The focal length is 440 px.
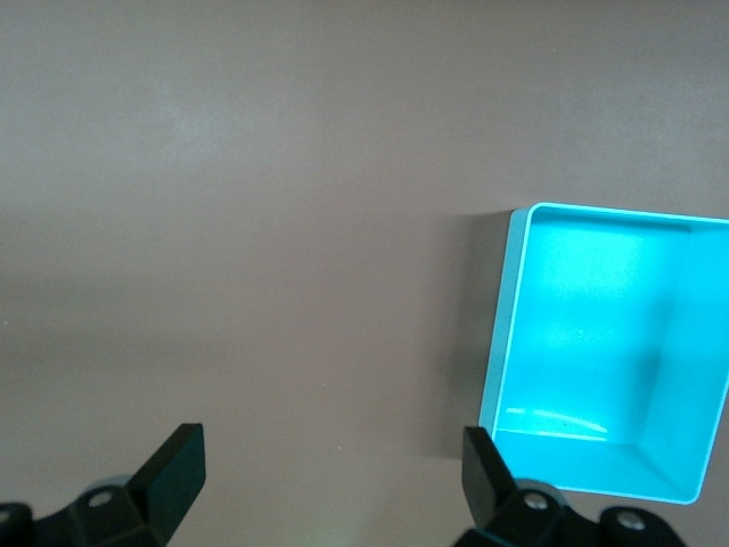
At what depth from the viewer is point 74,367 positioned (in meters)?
0.61

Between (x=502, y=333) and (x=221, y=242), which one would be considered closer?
(x=502, y=333)

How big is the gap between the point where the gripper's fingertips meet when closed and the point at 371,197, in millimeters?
415

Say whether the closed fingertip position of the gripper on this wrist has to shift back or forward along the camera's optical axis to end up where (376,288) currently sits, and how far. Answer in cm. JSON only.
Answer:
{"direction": "forward", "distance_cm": 40.6}

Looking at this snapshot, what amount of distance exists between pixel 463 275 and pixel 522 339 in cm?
11.7

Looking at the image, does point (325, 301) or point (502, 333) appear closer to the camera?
point (502, 333)

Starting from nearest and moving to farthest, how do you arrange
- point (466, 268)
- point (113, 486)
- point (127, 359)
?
point (113, 486) → point (466, 268) → point (127, 359)

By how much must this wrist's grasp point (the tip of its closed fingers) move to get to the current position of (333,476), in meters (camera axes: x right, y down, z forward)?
(-0.037, 0.227, 0.461)

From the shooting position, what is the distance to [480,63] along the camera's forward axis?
0.51 meters

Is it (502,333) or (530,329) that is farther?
(530,329)

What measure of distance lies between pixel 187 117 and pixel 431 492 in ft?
1.96

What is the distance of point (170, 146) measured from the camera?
547mm

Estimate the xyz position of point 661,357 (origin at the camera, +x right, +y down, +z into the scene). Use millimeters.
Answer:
(383, 107, 569)

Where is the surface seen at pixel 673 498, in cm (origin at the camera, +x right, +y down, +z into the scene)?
(35.3, 25.7, 50.3)

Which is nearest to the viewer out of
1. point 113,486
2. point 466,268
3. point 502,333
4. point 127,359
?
point 113,486

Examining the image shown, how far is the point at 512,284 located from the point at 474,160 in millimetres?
158

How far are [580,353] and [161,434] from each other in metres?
0.59

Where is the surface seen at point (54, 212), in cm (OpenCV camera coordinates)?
(-40.9, -8.2, 57.1)

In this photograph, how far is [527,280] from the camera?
1.836ft

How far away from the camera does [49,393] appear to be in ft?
2.04

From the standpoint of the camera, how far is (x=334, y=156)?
0.54 m

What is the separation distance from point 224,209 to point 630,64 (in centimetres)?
51.3

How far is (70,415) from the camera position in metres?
0.63

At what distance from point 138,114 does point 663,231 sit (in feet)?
2.18

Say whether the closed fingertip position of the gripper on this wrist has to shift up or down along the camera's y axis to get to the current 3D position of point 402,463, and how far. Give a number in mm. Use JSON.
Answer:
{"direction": "down", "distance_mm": 204}

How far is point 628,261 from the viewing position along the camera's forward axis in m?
0.55

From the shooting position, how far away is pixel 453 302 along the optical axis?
1.865 ft
